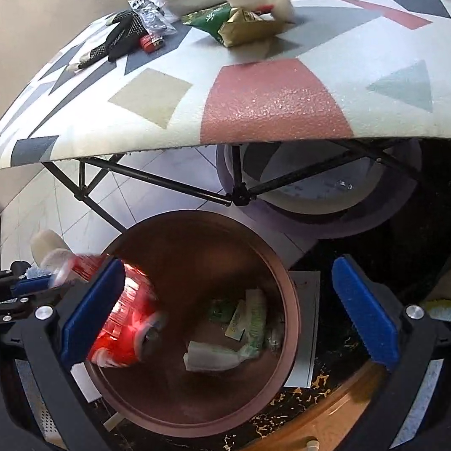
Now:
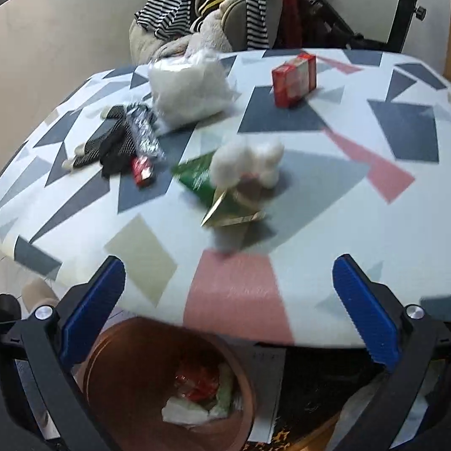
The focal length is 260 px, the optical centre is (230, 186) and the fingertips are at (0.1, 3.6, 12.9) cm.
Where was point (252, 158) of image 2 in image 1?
out of view
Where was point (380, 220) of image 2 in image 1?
[407, 38]
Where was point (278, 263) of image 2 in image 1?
[309, 62]
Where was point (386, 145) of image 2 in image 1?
[396, 4]
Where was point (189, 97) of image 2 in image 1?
out of view
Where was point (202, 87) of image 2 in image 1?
out of view
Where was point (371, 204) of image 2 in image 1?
[393, 29]
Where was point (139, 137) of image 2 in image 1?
[147, 19]
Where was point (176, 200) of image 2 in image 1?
[187, 50]
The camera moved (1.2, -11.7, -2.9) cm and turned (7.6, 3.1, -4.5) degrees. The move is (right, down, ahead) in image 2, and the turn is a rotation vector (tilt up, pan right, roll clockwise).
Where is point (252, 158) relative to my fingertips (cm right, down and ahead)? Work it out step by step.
Match in image 1: out of view, so can't triangulate
Estimated depth ≈ 22.5 cm
Right of the camera = (x − centre x) × depth ÷ focal length = (252 − 230) × 22.5 ÷ 260 = 1.9 cm
Down from the camera = (y − centre y) × depth ÷ focal length = (158 − 186) × 22.5 ÷ 260 = -2.4 cm
From the fingertips = (right, down, depth) − fingertips = (1.9, -2.4, 22.5) − (0.1, 3.6, 12.9) = (1.8, -6.0, 9.6) cm
Between the fingers? no
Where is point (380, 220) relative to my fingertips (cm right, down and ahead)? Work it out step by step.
Match in image 1: (407, 38)
Lens distortion: too large to triangulate
Estimated depth ≈ 19.8 cm
Right of the camera ≈ 13.1 cm
Down from the camera ≈ 3.0 cm
From the fingertips = (right, down, depth) − fingertips = (13.1, 3.0, 19.8) − (0.1, 3.6, 12.9) = (13.0, -0.6, 6.9) cm
Between the fingers? no
